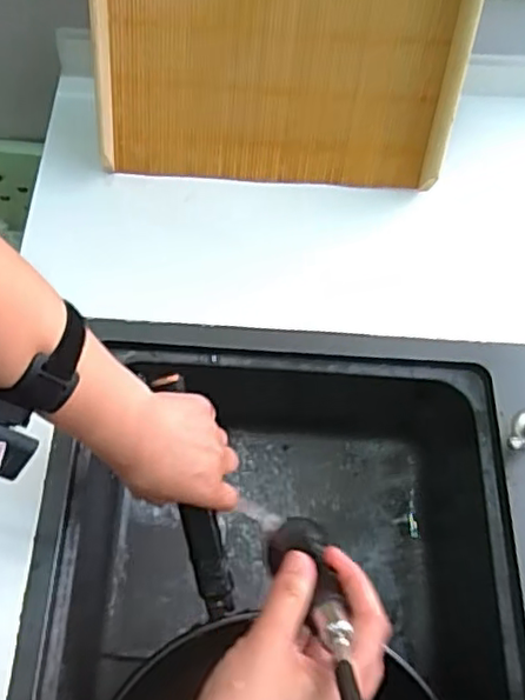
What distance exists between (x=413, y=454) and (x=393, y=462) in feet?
0.08

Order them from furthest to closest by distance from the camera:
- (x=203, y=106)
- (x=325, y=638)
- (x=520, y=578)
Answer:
1. (x=203, y=106)
2. (x=520, y=578)
3. (x=325, y=638)

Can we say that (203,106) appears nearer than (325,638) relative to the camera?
No

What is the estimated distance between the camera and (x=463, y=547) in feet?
2.48

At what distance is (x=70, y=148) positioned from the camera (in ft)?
2.37

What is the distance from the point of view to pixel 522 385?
0.66 m

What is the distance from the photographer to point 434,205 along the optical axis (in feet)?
2.96

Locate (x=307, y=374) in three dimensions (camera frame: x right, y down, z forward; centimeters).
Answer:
(4.3, 2.2, 68.6)

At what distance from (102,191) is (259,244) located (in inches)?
6.99

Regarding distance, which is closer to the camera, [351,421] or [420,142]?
[420,142]

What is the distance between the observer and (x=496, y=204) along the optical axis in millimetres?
890

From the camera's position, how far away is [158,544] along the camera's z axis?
759 mm

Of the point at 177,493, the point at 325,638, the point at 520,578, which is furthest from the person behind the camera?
the point at 520,578

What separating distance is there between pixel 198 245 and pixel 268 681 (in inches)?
18.61

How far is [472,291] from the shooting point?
0.96m

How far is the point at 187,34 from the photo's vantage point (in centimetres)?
62.0

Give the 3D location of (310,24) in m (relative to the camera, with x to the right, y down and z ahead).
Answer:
(0.043, -0.296, 0.606)

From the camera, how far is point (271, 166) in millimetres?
719

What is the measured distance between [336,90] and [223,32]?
0.405ft

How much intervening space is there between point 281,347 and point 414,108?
26.9cm

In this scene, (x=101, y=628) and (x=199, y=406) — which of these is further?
(x=101, y=628)

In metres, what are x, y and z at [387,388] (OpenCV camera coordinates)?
(0.121, 0.035, 0.699)

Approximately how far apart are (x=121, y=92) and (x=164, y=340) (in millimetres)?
248
